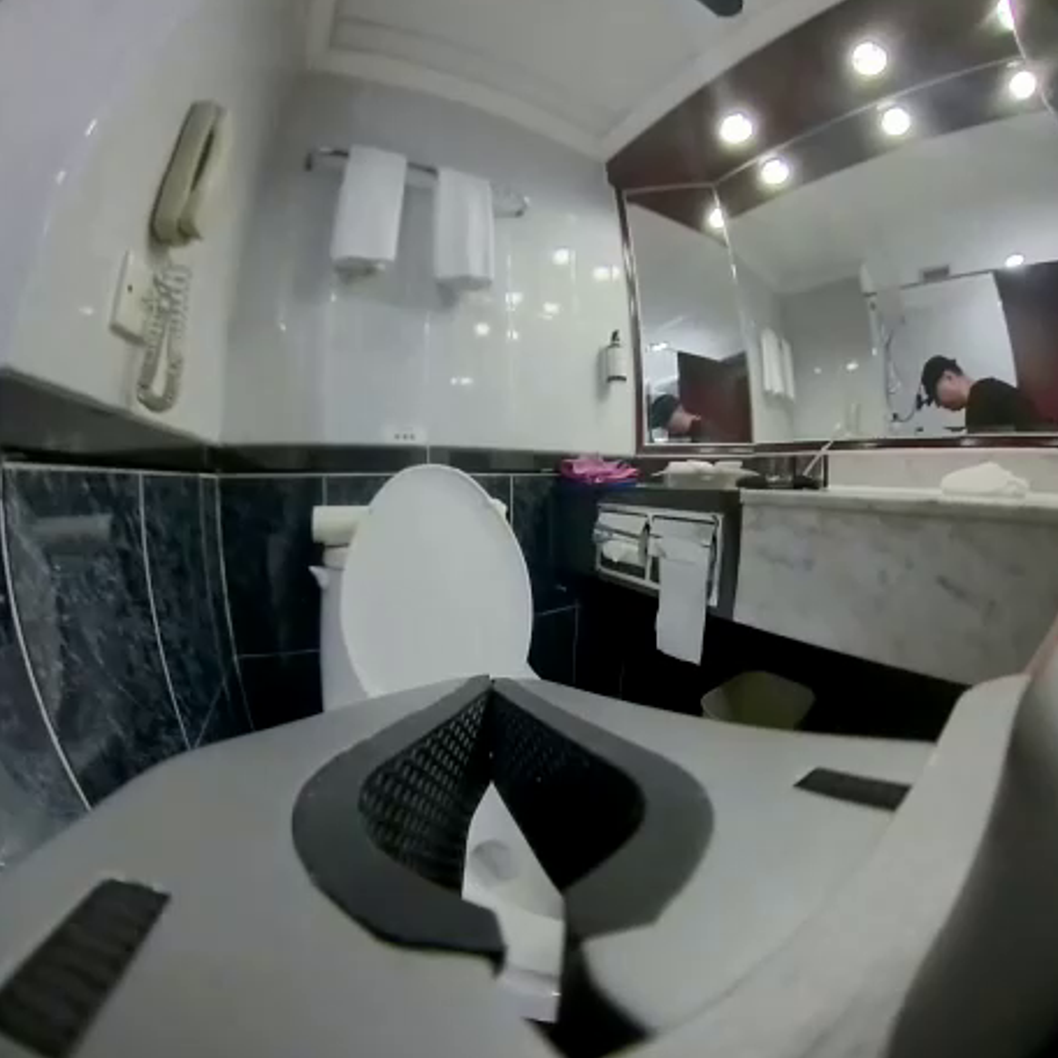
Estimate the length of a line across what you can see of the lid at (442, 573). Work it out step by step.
Physical span: about 33.9 cm
Opposite edges: (341, 588), (523, 562)
Apparent span = sqrt((523 - 341)^2 + (588 - 562)^2) = 184 px
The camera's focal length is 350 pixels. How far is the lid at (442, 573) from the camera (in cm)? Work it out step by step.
Depth = focal length * physical span / apparent span = 350 * 33.9 / 184 = 64.5 cm
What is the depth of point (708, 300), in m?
1.064
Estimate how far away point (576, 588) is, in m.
1.048
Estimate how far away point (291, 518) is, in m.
0.699
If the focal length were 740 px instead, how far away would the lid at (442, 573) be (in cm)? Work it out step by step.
Depth = focal length * physical span / apparent span = 740 * 33.9 / 184 = 136.3 cm
